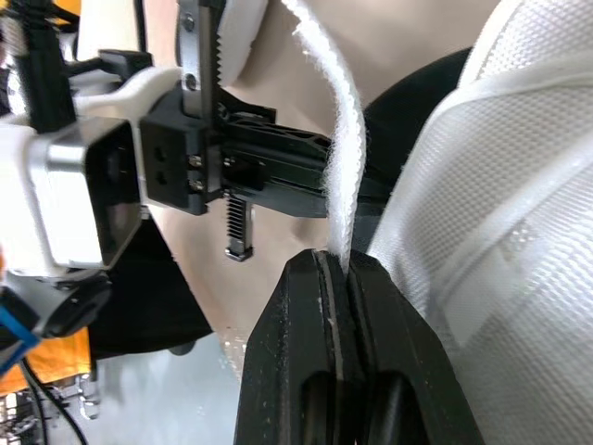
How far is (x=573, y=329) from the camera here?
2.48 inches

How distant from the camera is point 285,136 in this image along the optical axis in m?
0.14

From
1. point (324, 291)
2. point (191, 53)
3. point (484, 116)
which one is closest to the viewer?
point (324, 291)

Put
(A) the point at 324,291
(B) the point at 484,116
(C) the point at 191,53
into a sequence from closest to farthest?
(A) the point at 324,291
(B) the point at 484,116
(C) the point at 191,53

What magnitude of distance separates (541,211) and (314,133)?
0.295 feet

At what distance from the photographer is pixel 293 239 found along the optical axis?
0.722 ft

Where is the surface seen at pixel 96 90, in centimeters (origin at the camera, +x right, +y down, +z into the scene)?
(-9.3, -6.3, 16.8)

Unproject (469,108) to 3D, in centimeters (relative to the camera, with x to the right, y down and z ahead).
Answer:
(4.6, -3.1, 9.6)

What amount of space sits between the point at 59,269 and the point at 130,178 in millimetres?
40

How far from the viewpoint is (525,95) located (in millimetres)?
85

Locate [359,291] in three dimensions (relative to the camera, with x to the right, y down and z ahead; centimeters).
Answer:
(1.2, 1.3, 7.1)

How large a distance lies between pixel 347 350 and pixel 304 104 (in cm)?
17.4

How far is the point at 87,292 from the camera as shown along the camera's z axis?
0.29m

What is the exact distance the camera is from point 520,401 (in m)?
0.07

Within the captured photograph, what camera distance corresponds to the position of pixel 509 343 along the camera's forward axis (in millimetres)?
72

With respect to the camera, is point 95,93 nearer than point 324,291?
No

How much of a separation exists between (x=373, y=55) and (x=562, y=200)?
0.431 feet

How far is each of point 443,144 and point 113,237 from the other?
10.6 cm

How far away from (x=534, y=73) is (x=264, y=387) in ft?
0.30

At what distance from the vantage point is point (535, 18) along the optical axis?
0.09 m

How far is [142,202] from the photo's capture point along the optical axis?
0.15m

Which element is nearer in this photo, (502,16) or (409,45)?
(502,16)

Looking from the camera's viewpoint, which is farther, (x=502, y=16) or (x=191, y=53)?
(x=191, y=53)
